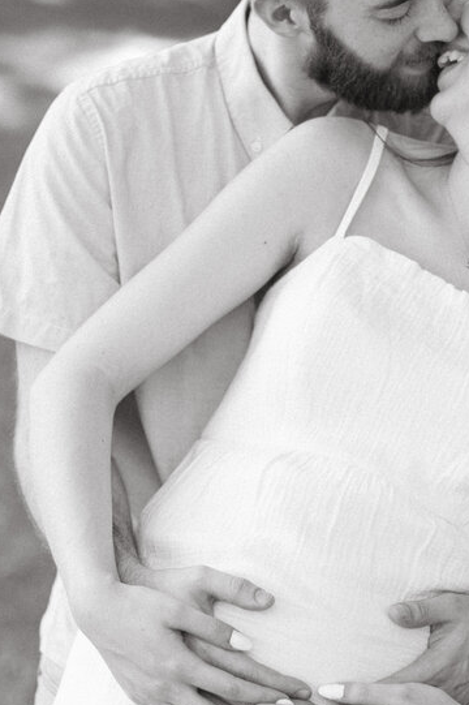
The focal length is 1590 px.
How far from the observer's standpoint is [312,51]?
2619 millimetres

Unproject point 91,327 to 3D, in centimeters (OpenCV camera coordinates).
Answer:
(-21, -4, 237)

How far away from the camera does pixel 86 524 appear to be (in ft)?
7.48

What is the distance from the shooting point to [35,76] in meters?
13.3

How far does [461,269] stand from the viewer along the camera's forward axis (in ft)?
8.06

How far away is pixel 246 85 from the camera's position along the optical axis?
267 cm

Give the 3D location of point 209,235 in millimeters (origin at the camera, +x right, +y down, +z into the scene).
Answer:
(-39, -179, 2418)

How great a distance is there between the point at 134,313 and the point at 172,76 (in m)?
0.49

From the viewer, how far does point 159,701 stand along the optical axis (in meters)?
2.19

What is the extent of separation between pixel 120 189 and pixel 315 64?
0.39 m

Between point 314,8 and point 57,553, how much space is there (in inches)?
38.2

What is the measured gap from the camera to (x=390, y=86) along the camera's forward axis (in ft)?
8.33

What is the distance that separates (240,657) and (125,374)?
45cm

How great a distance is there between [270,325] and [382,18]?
54 centimetres

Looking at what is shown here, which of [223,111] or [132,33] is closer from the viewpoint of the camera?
[223,111]

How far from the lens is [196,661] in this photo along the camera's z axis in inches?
84.9

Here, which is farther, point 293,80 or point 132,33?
point 132,33

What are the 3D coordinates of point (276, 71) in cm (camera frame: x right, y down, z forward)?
(7, -48, 267)

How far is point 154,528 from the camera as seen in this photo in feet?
7.86

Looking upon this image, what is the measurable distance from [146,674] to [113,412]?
0.44 metres
